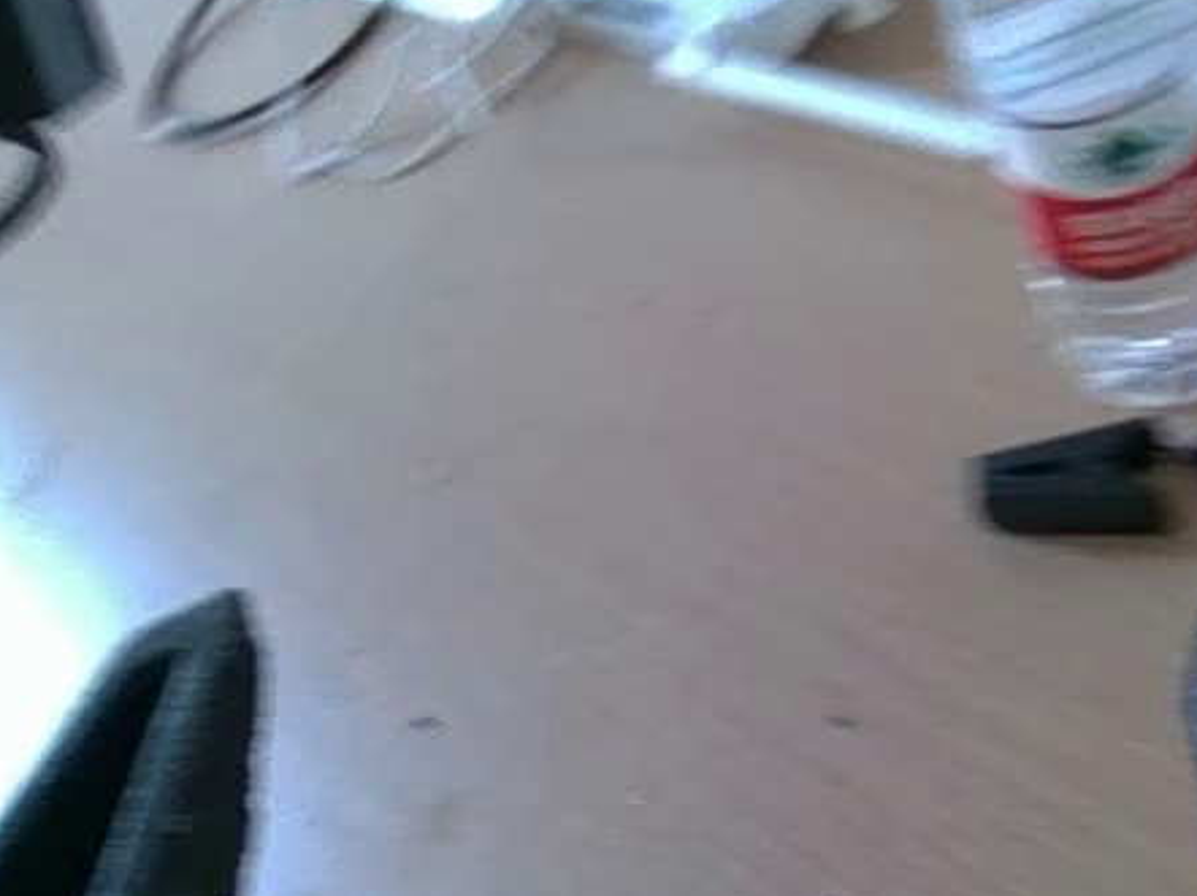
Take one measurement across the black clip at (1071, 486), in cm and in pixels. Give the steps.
Real size ≈ 5.0 cm
Endpoints: (978, 498), (1153, 476)
Apparent size = √((1153 - 978)² + (498 - 476)²) = 176 px
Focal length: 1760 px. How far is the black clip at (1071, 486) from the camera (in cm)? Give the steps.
Distance from the camera = focal length · real size / apparent size = 1760 · 5.0 / 176 = 50.0 cm
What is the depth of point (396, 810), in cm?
58.7
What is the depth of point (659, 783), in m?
0.540
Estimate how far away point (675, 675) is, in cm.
56.0
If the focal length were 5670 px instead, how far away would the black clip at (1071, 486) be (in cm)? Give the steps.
Distance from the camera = focal length · real size / apparent size = 5670 · 5.0 / 176 = 161.1 cm
